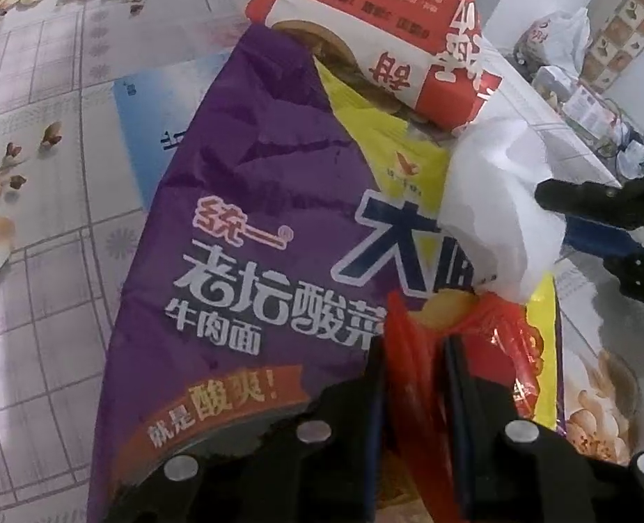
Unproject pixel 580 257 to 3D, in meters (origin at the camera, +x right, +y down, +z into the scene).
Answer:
(0.150, -0.002, 0.218)

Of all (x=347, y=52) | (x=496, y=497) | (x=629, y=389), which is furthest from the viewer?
(x=347, y=52)

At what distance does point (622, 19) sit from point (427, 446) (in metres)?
1.65

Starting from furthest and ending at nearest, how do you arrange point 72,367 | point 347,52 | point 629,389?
point 347,52 > point 629,389 > point 72,367

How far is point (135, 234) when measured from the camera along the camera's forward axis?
0.565 ft

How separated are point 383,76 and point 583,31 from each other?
1.46 meters

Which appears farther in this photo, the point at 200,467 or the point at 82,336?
the point at 82,336

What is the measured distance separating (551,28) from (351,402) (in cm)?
157.5

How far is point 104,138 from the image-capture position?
193 mm

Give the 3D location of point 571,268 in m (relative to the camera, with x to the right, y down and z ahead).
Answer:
(0.140, 0.004, 0.212)

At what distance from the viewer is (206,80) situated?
0.18 meters

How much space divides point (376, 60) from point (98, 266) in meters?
0.17

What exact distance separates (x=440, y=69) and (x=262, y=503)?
21.5 centimetres

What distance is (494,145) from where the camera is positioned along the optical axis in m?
0.17

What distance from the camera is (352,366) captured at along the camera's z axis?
0.409 feet

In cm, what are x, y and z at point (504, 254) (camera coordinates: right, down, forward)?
(6.7, -0.2, 14.9)

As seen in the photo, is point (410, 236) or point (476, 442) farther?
point (410, 236)

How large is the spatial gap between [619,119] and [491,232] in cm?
139.6

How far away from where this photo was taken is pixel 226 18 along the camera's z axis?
10.40 inches

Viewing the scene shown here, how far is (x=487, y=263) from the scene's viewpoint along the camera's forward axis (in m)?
0.15

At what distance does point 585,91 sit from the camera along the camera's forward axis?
112.7 cm

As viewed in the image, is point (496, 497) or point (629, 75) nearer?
point (496, 497)

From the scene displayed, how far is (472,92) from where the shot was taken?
0.700ft
